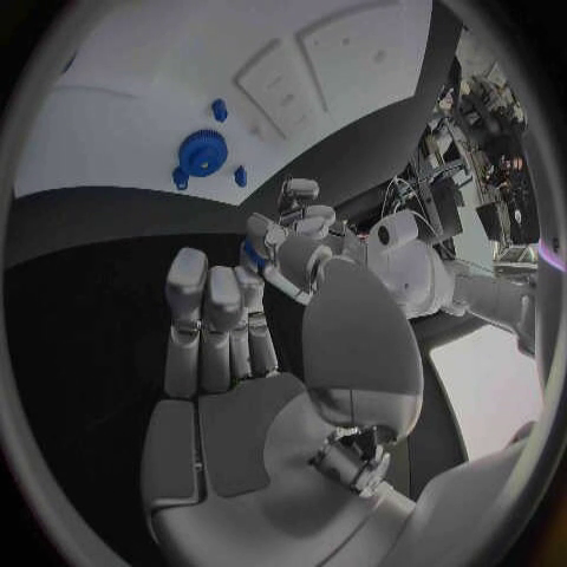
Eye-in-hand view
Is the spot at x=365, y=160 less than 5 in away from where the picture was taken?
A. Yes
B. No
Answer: B
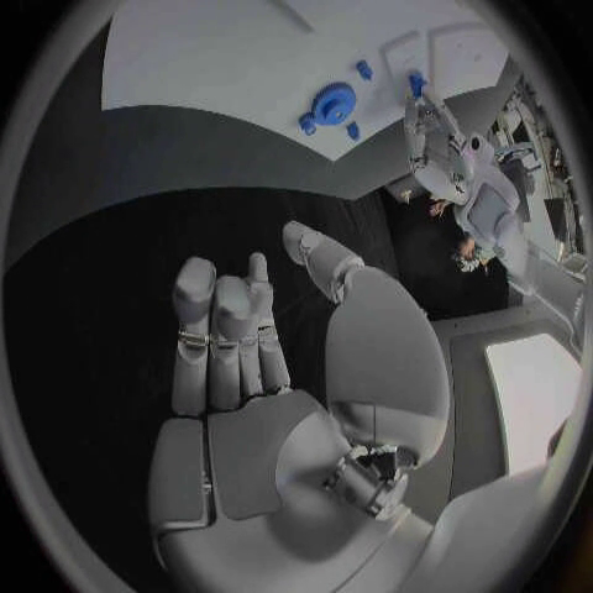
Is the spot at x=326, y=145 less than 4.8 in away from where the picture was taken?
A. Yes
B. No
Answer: B
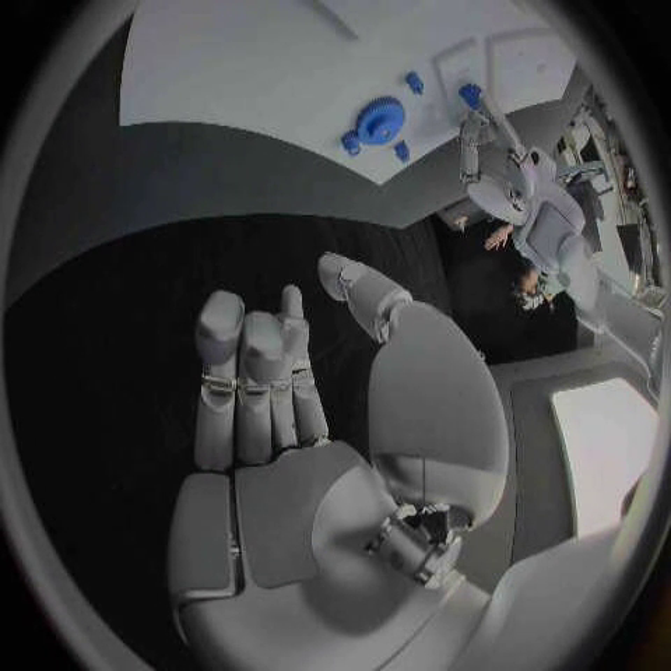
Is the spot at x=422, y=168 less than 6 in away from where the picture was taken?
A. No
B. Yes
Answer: A
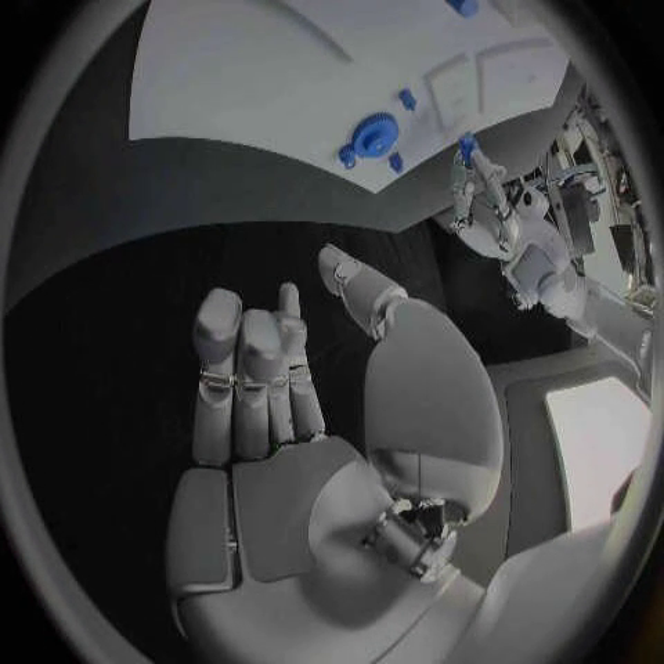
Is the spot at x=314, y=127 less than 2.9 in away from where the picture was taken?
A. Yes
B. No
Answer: B
